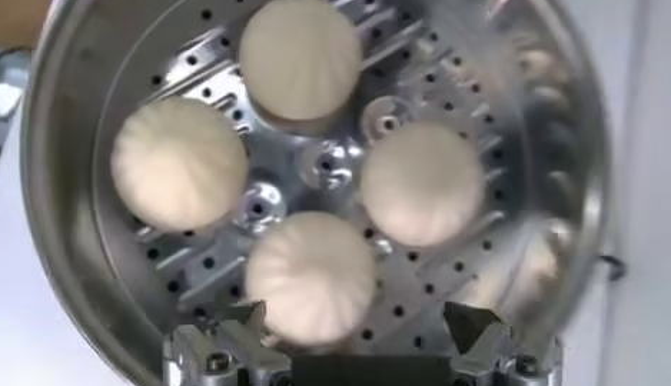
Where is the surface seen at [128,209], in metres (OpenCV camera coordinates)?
(-0.127, 0.010, 0.284)

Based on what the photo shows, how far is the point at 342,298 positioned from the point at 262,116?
130mm

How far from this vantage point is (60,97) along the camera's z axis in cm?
23.9

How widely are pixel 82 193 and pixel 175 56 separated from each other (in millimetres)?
105

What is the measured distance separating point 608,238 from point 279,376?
0.449m

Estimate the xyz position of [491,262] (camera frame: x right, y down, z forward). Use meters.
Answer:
(0.102, 0.045, 0.305)

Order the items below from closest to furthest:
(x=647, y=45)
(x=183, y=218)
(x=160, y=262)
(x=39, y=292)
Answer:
(x=183, y=218)
(x=160, y=262)
(x=39, y=292)
(x=647, y=45)

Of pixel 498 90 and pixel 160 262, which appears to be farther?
pixel 498 90

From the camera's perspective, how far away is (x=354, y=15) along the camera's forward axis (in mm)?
319

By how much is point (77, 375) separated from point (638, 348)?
533 mm

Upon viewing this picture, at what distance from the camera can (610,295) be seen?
18.50 inches

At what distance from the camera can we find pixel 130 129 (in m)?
0.255

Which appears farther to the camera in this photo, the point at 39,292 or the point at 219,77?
the point at 39,292

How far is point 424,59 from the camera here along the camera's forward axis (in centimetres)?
32.0

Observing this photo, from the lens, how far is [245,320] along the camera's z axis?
18.6 centimetres

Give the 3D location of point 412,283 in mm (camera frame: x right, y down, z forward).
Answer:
(49, 58, 299)

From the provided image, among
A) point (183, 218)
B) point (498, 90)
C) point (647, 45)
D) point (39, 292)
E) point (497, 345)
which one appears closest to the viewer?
point (497, 345)

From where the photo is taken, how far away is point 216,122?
0.263 meters

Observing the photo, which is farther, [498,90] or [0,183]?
[0,183]

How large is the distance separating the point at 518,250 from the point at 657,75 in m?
0.352

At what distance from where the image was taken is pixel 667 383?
1.518 feet

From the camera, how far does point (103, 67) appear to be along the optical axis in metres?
0.276

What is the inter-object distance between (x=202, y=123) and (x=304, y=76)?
0.063 m
